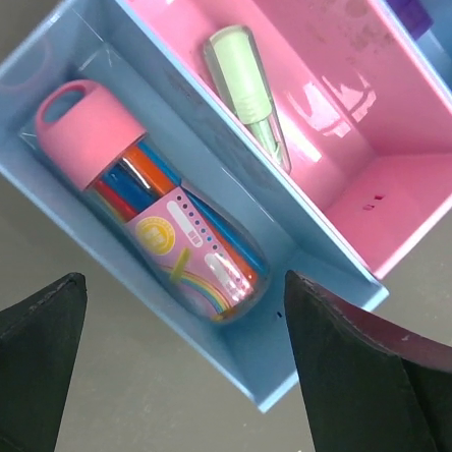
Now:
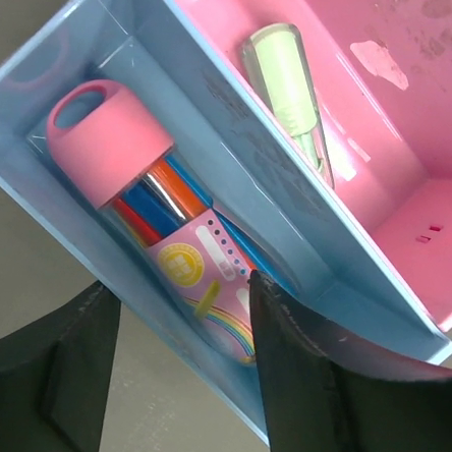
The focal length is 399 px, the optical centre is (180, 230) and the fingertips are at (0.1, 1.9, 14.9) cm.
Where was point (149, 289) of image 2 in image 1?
[129, 258]
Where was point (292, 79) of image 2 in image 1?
[248, 73]
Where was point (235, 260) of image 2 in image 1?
[202, 229]
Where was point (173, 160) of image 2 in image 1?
[145, 145]
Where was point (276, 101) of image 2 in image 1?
[235, 93]
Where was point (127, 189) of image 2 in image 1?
[106, 172]
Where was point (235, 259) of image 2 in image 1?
[202, 228]
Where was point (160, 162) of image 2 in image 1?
[133, 148]
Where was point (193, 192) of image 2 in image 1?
[163, 173]
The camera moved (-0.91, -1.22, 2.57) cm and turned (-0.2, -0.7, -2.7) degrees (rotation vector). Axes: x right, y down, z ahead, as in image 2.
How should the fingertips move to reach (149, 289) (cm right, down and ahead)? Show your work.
Same point in image 1: (129, 258)
Lens distortion: small
With the camera's turn undone = (129, 258) rotated by (0.2, 0.7, 2.7) degrees = (133, 254)
Disparity in y = 254 - 289 = -35 px
Pixels from centre = 254 - 230 = 24 px
Depth = (focal length * move down - pixels from centre * move ahead) / disparity = (399 * (-1.22) - 24 * 2.57) / (-35) = (-486.78 - 61.68) / (-35) = -548.46 / (-35) = 15.7 cm
Right of the camera = (x - centre x) * depth / focal length = (149 - 180) * 15.7 / 399 = -1.2 cm
Down from the camera = (y - centre y) * depth / focal length = (289 - 230) * 15.7 / 399 = 2.3 cm
Offset = (right, down, depth) - fingertips = (-1.2, 2.3, 15.7) - (0.1, 1.9, 14.9) = (-1.3, 0.4, 0.8) cm
Would closing now pinch that exact spot? yes
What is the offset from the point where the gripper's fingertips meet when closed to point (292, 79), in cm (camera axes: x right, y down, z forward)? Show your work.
Same point in image 1: (248, 73)
Lens distortion: small
With the camera's turn undone = (248, 73) rotated by (0.2, 0.7, 2.7) degrees = (261, 75)
Disparity in x = 261 - 292 = -31 px
Pixels from centre = 261 - 180 = 81 px
Depth = (focal length * move right - pixels from centre * move ahead) / disparity = (399 * (-0.91) - 81 * 2.57) / (-31) = (-363.09 - 208.17) / (-31) = -571.26 / (-31) = 18.4 cm
Right of the camera = (x - centre x) * depth / focal length = (292 - 180) * 18.4 / 399 = 5.2 cm
Down from the camera = (y - centre y) * depth / focal length = (79 - 230) * 18.4 / 399 = -7.0 cm
Offset = (right, down, depth) - fingertips = (5.2, -7.0, 18.4) - (0.1, 1.9, 14.9) = (5.1, -8.9, 3.5) cm
Would closing now pinch that exact spot? no
